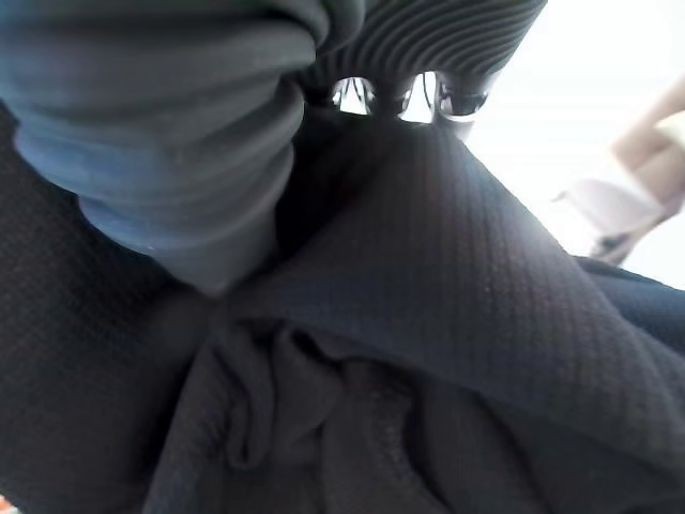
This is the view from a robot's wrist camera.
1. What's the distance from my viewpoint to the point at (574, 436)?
2.5 inches or so.
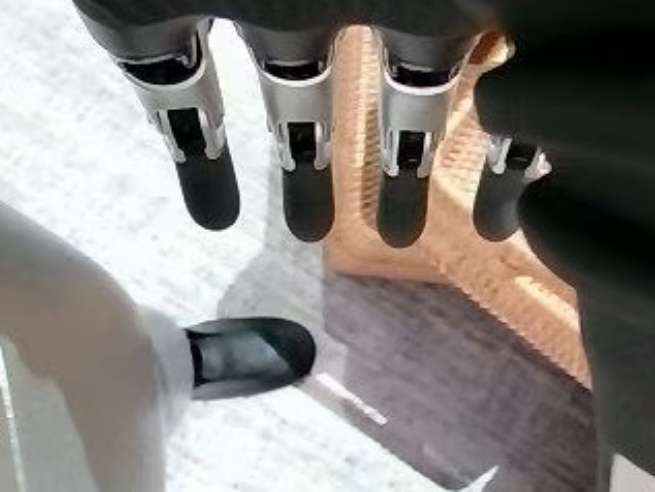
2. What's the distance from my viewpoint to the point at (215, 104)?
5.8 inches or so.
